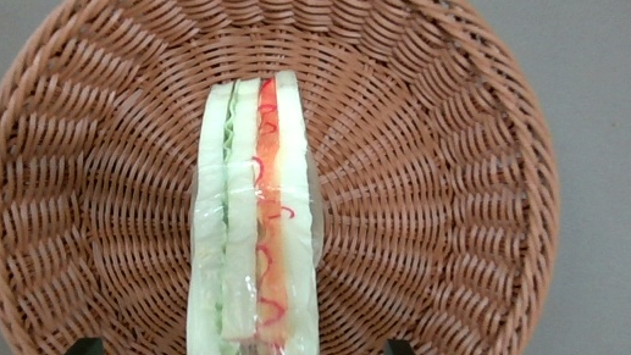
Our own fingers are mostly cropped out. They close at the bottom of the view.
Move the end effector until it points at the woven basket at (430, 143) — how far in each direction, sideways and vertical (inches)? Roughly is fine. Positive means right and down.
4, -2

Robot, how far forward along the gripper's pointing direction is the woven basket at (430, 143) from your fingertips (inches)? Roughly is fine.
5

